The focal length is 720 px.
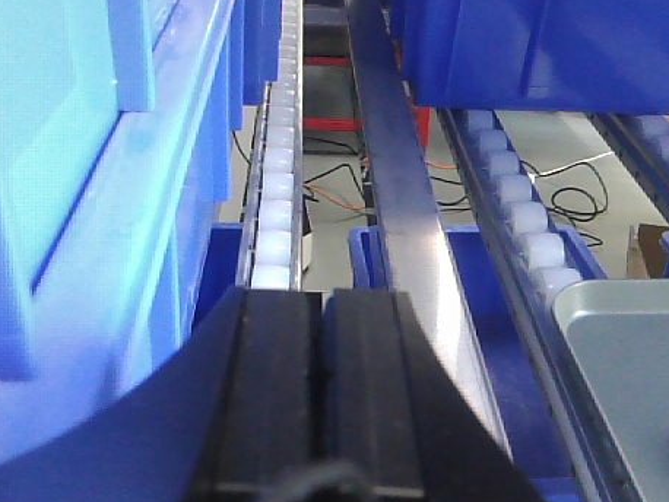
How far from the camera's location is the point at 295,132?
1.966 ft

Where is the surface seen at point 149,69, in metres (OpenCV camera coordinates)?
(-0.058, -0.057, 0.220)

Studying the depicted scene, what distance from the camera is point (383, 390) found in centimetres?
8.8

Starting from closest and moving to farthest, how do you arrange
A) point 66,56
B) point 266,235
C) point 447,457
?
point 447,457 < point 66,56 < point 266,235

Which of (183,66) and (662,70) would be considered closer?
(183,66)

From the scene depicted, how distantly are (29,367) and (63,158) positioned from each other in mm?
64

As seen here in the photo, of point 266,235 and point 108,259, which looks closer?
point 108,259

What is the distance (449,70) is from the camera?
0.593 metres

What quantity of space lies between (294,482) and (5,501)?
0.026 m

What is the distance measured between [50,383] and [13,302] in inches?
0.75

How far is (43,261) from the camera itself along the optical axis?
17.0 centimetres

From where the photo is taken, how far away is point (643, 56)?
1.940ft

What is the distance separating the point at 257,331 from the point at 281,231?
1.207 ft

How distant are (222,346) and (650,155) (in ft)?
1.990

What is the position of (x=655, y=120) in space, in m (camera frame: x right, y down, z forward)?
(0.286, -0.118, 0.653)

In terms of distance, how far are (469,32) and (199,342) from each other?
52.7cm

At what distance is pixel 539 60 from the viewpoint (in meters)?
0.590

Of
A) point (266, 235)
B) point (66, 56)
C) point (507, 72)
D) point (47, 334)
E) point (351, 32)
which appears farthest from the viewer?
point (351, 32)

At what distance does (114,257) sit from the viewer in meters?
0.176

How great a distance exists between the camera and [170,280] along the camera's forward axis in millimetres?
258

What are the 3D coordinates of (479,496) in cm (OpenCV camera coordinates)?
(1.4, 2.3, 7.2)

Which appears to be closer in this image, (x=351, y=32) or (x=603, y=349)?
(x=603, y=349)

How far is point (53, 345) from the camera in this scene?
0.150 m
